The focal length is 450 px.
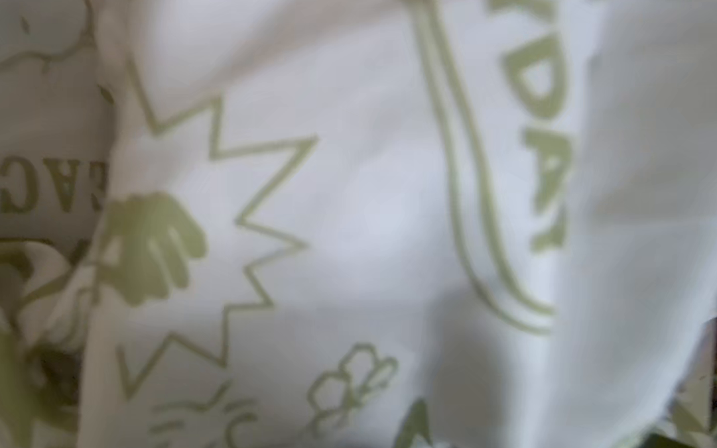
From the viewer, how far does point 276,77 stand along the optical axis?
50 mm

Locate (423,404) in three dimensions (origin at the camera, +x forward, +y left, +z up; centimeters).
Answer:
(8.2, -1.0, -3.0)

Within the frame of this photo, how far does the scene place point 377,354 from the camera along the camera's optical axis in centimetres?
7.1

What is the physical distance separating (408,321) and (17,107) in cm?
8.8

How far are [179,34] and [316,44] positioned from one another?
0.01 meters

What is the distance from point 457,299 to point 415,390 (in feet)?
0.06

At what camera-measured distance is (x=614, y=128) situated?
7.3 cm

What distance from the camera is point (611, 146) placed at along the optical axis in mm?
72

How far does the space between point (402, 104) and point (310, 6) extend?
0.049 feet

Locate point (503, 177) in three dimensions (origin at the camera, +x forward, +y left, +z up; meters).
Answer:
(0.063, -0.017, 0.005)

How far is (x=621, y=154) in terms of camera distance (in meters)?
0.07

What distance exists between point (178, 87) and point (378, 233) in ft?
0.10

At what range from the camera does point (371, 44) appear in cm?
5.3

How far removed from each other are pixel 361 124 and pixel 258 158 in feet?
0.04

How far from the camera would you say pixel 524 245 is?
6.8 centimetres

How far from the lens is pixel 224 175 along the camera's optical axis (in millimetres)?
50

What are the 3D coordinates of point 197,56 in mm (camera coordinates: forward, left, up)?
(47, 18, 17)

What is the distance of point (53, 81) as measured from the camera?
3.41 inches
